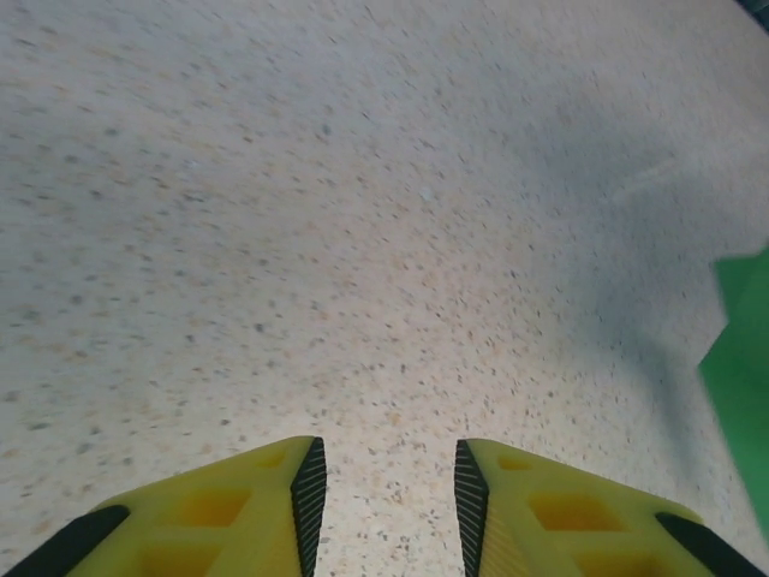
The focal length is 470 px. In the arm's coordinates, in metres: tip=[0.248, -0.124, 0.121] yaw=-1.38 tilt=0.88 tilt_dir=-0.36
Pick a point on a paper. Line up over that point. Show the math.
Paper: at (743, 361)
Spot straight below the gripper: (242, 430)
Error right in the picture ~ 0.252 m
Error up in the picture ~ 0.034 m
Picture right, in the arm's axes = (cos(yaw), sin(yaw)) = (cos(-1.38), sin(-1.38)) = (0.190, -0.982)
Picture up, in the arm's axes = (-sin(yaw), cos(yaw)) = (0.982, 0.190)
Move = error right * picture right + error up * picture up = 0.252 * (0.190, -0.982) + 0.034 * (0.982, 0.190) = (0.081, -0.241) m
New position = tip + move = (0.248, -0.124) + (0.081, -0.241) = (0.329, -0.365) m
Length of the move = sqrt(0.081**2 + (-0.241)**2) = 0.254 m
Lined up to begin with (within 0.02 m)? 0.254 >= 0.02, so no
